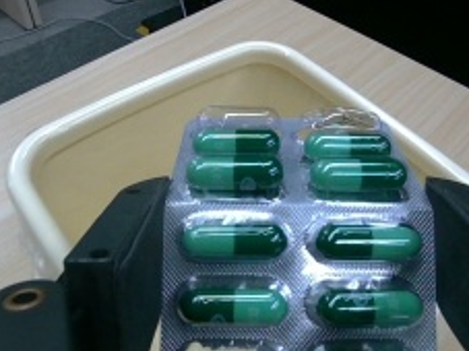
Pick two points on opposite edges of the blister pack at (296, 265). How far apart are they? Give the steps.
Physical size ≈ 5.2 cm
Edges: (164, 265), (432, 265)
Apparent size = 432 − 164 = 268 px
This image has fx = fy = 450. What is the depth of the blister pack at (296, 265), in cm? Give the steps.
Distance = focal length × physical size / apparent size = 450 × 5.2 / 268 = 8.7 cm
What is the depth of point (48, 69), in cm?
145.8
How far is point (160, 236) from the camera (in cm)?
8.3
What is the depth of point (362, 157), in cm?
9.6
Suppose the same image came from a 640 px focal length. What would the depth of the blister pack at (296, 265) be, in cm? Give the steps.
Distance = focal length × physical size / apparent size = 640 × 5.2 / 268 = 12.4 cm
